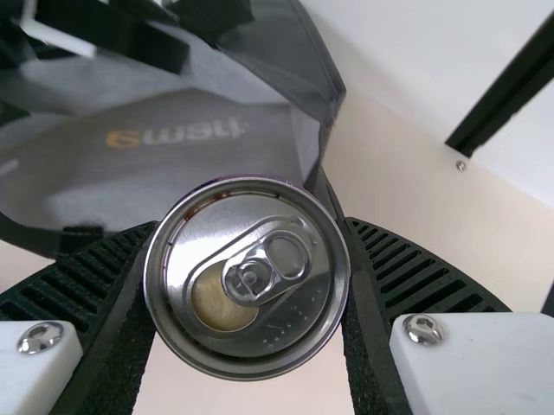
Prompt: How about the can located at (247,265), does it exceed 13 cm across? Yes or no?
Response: no

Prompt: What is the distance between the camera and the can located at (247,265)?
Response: I'd say 0.09 m.

